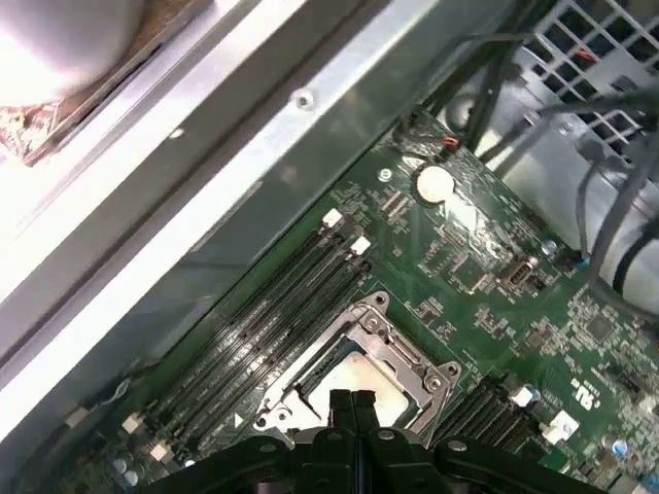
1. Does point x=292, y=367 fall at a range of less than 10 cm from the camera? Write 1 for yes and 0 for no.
0
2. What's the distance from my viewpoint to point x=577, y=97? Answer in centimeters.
22.7 cm
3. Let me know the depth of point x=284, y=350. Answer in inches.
8.8 in
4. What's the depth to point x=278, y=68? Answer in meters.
0.080 m
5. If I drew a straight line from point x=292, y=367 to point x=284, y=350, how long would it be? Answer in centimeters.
1.1 cm
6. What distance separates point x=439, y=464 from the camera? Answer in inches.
4.2 in
